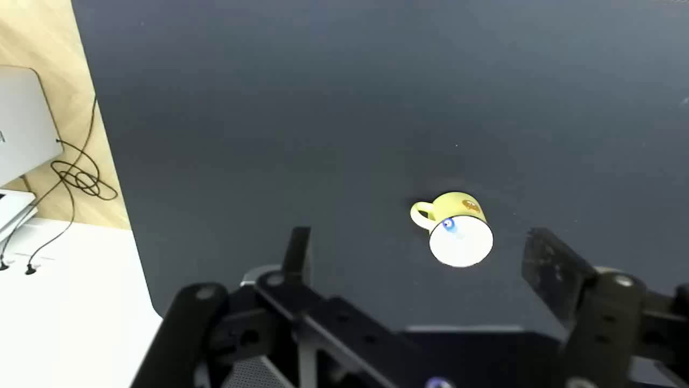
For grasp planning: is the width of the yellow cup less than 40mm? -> nope
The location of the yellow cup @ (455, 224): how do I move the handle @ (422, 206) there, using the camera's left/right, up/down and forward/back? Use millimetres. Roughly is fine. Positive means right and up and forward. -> 36, -24, -66
